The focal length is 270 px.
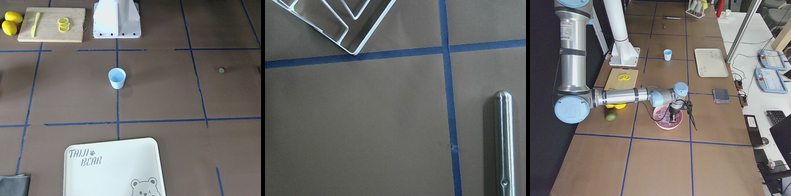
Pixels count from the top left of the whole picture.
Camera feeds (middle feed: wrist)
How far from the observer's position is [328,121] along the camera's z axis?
0.373m

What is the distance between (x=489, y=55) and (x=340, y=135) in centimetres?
22.8

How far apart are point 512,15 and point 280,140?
0.354 metres

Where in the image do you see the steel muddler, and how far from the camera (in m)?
(505, 161), 0.340 m

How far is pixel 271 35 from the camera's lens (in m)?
0.375

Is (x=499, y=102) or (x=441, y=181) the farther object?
(x=441, y=181)

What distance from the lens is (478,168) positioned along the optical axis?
36.1cm

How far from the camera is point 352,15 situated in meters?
0.339

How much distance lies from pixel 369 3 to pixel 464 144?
8.99 inches

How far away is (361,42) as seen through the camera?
361 mm

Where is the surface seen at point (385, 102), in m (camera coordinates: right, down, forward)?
(-0.013, 0.006, 0.367)

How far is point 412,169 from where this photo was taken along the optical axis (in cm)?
36.7

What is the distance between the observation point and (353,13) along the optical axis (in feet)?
1.198

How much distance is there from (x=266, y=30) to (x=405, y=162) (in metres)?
0.259

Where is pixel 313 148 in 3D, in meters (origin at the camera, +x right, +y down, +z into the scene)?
(-0.110, 0.068, 0.375)

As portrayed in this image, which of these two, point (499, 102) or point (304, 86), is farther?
point (304, 86)

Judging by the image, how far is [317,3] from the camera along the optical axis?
368mm
